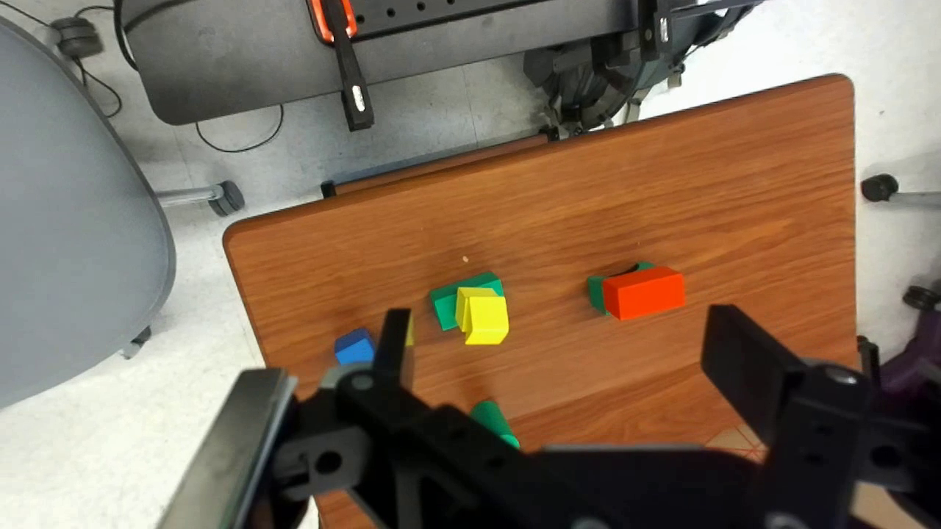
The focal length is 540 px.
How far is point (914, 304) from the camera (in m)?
1.748
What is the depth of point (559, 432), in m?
0.579
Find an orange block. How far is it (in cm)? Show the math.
Location: (648, 292)
Opposite edges: (604, 301), (683, 283)
Size in pixels = sqrt((683 - 604)^2 + (301 - 283)^2) = 81 px
Real size: about 7.0 cm
Depth = focal length * real size / size in pixels = 540 * 7.0 / 81 = 46.7 cm
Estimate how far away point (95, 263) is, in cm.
68.0
